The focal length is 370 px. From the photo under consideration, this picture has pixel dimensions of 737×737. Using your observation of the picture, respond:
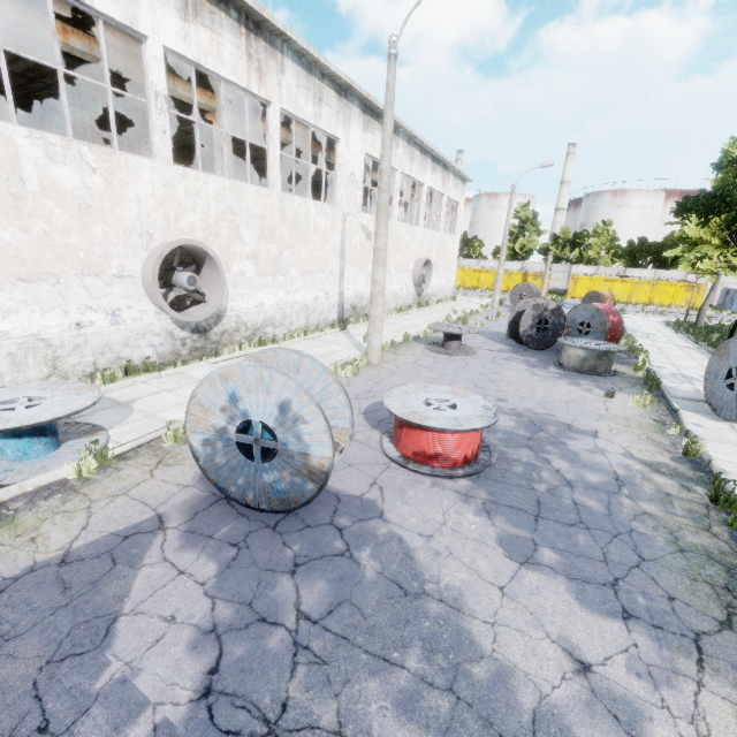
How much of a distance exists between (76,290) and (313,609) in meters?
8.75

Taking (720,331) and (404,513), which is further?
(720,331)

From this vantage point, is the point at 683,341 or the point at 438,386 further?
the point at 683,341

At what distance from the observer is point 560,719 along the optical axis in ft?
9.55

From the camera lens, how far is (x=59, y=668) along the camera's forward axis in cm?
305

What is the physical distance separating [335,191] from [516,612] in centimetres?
1632

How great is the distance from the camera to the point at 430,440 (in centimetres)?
614

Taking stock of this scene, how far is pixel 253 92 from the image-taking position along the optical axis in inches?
450

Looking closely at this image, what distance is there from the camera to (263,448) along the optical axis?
5145 mm

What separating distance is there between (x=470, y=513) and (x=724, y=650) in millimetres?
2680

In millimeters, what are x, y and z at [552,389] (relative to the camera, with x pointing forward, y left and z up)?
(10672, -5319, -617)

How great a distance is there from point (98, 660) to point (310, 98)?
53.1 ft

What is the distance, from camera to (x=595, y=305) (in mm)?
14602

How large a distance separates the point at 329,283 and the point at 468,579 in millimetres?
14403

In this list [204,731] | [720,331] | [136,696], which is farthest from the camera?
[720,331]

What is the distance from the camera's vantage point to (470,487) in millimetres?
5824

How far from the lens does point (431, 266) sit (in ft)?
84.8

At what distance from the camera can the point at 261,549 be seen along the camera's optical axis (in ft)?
14.4

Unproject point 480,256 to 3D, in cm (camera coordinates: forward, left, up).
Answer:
(6288, -1916, 1916)

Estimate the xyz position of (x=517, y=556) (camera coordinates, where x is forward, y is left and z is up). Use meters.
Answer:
(4.50, -1.82, -2.30)

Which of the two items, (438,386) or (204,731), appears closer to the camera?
(204,731)

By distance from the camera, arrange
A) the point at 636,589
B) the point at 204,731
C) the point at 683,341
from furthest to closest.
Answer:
the point at 683,341 → the point at 636,589 → the point at 204,731

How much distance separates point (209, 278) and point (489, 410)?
29.8ft
